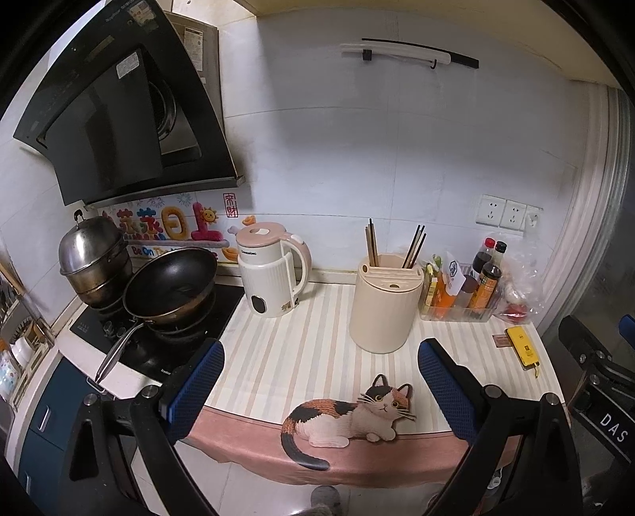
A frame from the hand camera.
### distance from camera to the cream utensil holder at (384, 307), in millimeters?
The camera is 467 mm from the cream utensil holder at (384, 307).

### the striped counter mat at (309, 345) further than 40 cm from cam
yep

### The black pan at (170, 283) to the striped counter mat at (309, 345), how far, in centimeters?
Best guess: 48.9 cm.

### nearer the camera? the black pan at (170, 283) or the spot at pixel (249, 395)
The spot at pixel (249, 395) is closest.

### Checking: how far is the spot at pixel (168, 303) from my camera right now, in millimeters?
It's about 637 mm away.

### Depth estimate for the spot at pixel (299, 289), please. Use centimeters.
64.7 cm.

